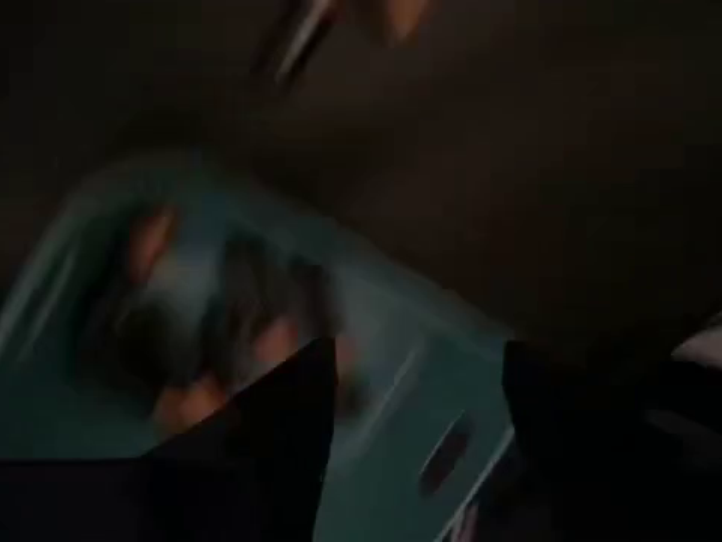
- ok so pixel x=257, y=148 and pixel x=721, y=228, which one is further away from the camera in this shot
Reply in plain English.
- Pixel x=721, y=228 sits farther back.
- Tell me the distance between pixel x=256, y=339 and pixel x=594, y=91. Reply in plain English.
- About 18 cm, straight-line.
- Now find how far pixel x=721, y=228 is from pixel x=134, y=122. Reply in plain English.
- ~30 cm
